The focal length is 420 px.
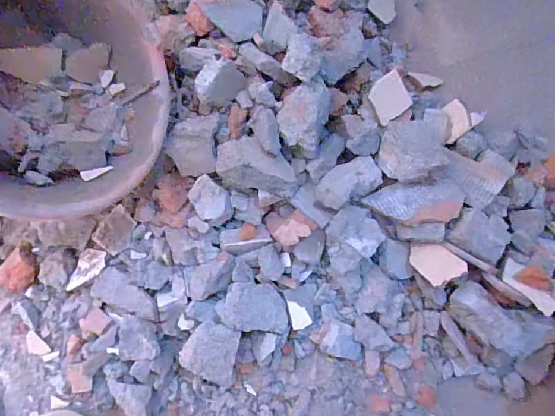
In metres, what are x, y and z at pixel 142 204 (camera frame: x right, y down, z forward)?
(-0.160, -0.005, 0.493)

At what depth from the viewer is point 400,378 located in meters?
0.463

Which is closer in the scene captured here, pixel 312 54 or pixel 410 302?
pixel 312 54

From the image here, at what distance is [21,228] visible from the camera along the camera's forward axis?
500 mm

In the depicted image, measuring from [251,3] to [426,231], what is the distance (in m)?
0.311

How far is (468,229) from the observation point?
0.443 m

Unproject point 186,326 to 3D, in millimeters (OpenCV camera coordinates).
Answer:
(-103, 134, 473)

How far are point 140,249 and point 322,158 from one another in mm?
235

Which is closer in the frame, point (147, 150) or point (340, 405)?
point (147, 150)

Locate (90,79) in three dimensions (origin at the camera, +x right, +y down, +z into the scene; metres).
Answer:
(-0.197, -0.135, 0.440)

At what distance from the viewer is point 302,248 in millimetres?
456

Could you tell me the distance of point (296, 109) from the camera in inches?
17.04

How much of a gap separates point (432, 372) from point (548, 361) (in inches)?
4.79

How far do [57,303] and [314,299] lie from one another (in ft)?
0.996

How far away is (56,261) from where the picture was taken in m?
0.487

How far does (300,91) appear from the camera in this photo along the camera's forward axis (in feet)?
1.420

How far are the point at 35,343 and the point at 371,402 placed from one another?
392 millimetres

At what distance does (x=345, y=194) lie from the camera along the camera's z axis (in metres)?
0.441

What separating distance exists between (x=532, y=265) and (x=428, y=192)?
139mm

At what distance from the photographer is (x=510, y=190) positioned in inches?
18.22

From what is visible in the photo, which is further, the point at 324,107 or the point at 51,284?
the point at 51,284
